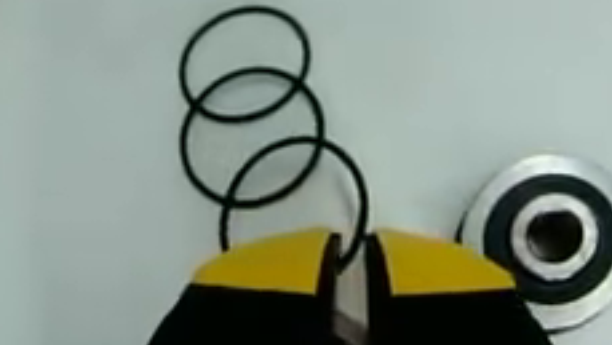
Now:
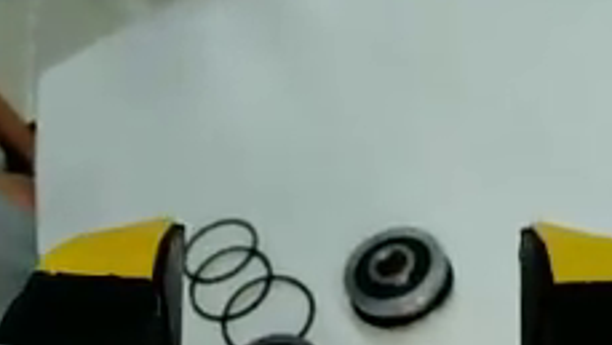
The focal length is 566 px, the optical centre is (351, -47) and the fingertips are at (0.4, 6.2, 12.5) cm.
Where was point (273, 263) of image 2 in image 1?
[321, 110]
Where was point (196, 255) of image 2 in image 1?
[203, 64]
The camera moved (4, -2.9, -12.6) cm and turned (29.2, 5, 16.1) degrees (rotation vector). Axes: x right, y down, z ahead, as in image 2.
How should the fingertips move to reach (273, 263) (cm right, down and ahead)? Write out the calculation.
In image 1: (321, 110)
Lens distortion: too large to triangulate
Depth by eye ≈ 23.9 cm
Right of the camera ≈ -3.7 cm
Down from the camera ≈ 14.7 cm
Offset = (right, down, depth) - fingertips = (-3.7, 14.7, 23.9) - (0.4, 6.2, 12.5) = (-4.1, 8.5, 11.4) cm
Would closing now pinch that exact spot? no
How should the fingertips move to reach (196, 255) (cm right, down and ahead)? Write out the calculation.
In image 1: (203, 64)
Lens distortion: too large to triangulate
Depth by eye ≈ 25.7 cm
Right of the camera ≈ -8.1 cm
Down from the camera ≈ 15.7 cm
Offset = (right, down, depth) - fingertips = (-8.1, 15.7, 25.7) - (0.4, 6.2, 12.5) = (-8.5, 9.5, 13.2) cm
Would closing now pinch that exact spot? no
